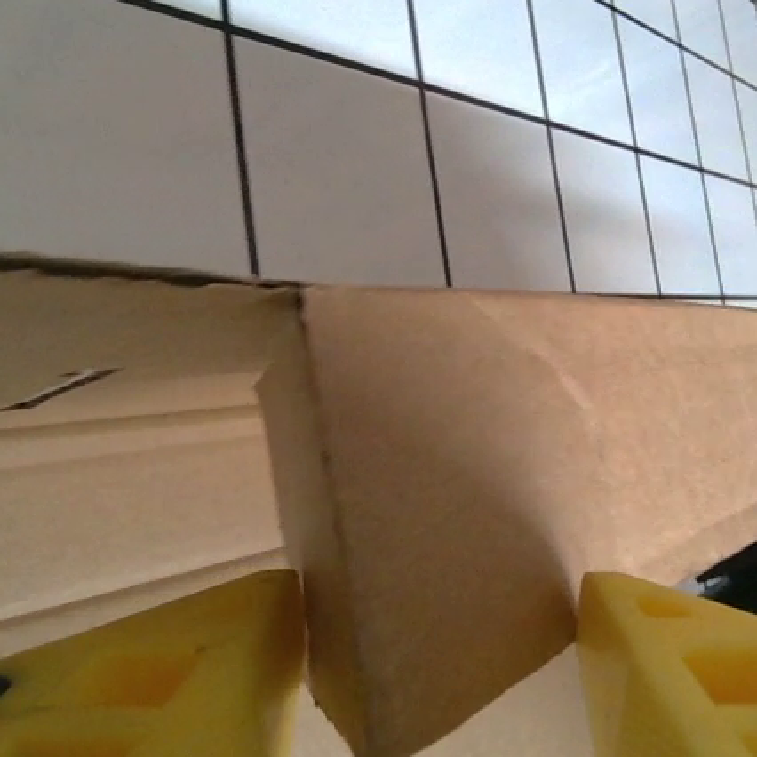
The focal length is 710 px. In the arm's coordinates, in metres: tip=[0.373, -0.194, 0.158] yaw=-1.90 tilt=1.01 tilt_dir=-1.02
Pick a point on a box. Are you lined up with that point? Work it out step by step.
Box: at (167, 432)
Where the gripper would land, going straight down: (440, 604)
Gap right in the picture ≈ 0.026 m (measured in the arm's xy plane; from this camera angle, the point appears left of the landing spot)
Gap up in the picture ≈ 0.039 m
Picture right, in the arm's axes = (cos(yaw), sin(yaw)) = (cos(-1.90), sin(-1.90)) = (-0.323, -0.946)
Picture up, in the arm's axes = (-sin(yaw), cos(yaw)) = (0.946, -0.323)
Move = gap right × picture right + gap up × picture up = 0.026 × (-0.323, -0.946) + 0.039 × (0.946, -0.323) = (0.028, -0.037) m
New position = tip + move = (0.373, -0.194) + (0.028, -0.037) = (0.401, -0.231) m
Length of the move = √(0.028² + (-0.037)²) = 0.046 m
Lined up (within 0.02 m)? 0.046 ≥ 0.02, so no
